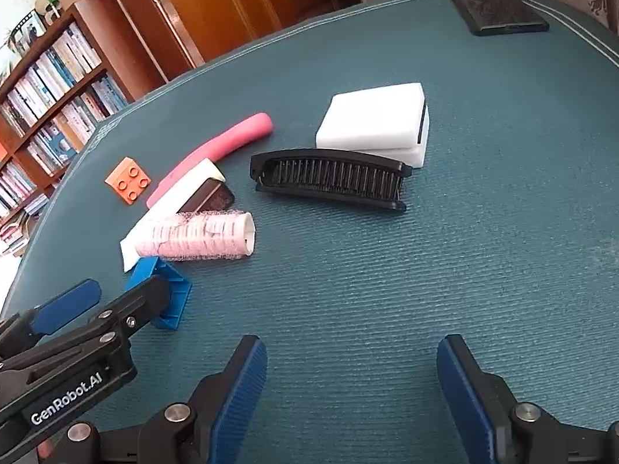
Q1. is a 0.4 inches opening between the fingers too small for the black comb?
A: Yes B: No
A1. A

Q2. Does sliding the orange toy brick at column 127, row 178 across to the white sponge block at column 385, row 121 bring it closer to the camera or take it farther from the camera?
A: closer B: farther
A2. A

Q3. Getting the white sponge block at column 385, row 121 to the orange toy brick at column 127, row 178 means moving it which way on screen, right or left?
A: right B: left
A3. B

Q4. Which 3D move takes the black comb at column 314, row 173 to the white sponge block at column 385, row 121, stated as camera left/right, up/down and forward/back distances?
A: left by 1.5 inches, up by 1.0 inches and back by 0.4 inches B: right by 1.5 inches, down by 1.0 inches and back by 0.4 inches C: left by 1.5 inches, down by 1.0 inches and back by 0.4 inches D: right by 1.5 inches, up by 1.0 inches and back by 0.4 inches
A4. D

